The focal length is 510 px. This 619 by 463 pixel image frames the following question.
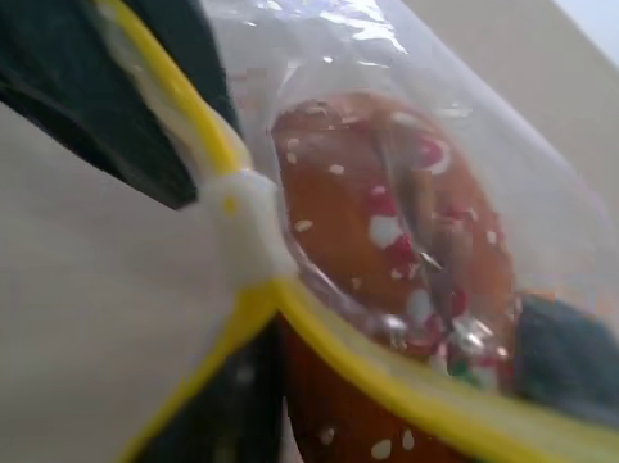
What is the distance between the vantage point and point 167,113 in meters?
0.073

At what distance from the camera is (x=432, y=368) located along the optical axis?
0.062 metres

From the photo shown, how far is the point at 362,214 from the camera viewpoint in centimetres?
7.1

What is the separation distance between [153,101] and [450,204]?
0.147 feet

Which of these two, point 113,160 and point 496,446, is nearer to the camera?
point 496,446

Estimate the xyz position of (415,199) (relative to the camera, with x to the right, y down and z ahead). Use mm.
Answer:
(16, -5, 74)

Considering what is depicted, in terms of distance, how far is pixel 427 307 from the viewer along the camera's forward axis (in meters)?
0.065

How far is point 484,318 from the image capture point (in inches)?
2.54

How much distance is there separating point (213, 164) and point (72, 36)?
0.079 ft

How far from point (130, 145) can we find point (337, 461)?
0.173 ft

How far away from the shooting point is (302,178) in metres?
0.076

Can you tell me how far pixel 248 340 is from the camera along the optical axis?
0.064 metres

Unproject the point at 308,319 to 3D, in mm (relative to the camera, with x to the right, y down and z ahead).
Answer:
(0, 12, 66)

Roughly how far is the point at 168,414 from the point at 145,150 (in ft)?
0.123

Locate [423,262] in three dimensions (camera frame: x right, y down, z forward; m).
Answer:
(0.015, 0.004, 0.068)

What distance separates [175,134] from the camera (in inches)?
2.94

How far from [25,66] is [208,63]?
24mm

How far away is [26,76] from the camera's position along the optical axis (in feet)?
0.235
